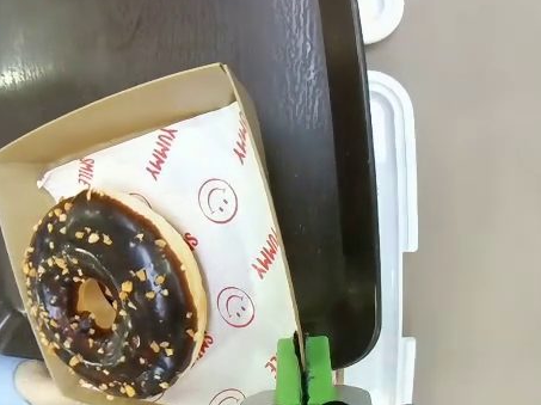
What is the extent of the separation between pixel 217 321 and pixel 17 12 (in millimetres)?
247

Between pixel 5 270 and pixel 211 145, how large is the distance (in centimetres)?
21.9

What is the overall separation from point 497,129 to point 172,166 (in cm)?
37.5

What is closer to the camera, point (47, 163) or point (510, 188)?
point (47, 163)

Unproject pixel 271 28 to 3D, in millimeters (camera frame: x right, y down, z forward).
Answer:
(1, -89, 208)

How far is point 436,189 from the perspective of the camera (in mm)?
431

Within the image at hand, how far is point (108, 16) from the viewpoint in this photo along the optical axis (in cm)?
23.5

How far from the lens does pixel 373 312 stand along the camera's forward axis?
0.22 meters

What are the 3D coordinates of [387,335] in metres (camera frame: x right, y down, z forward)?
(0.131, 0.146, 0.456)

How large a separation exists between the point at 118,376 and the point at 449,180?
14.87 inches

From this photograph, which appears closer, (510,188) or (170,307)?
(170,307)

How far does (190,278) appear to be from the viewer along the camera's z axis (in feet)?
0.50

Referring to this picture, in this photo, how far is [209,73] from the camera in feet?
0.47

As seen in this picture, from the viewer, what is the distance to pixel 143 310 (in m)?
0.15

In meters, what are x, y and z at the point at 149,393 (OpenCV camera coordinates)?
(-0.050, 0.078, 0.162)

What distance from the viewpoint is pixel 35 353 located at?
0.25m

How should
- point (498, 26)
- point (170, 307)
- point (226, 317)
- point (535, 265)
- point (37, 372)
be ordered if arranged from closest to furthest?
point (170, 307) → point (226, 317) → point (37, 372) → point (498, 26) → point (535, 265)

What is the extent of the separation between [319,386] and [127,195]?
9.7 cm

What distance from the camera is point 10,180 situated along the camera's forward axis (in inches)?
7.21

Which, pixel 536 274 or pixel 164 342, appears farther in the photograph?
pixel 536 274

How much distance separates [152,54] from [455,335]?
0.43 m

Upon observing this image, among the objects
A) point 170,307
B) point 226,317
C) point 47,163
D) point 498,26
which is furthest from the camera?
point 498,26

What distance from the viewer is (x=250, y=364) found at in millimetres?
172
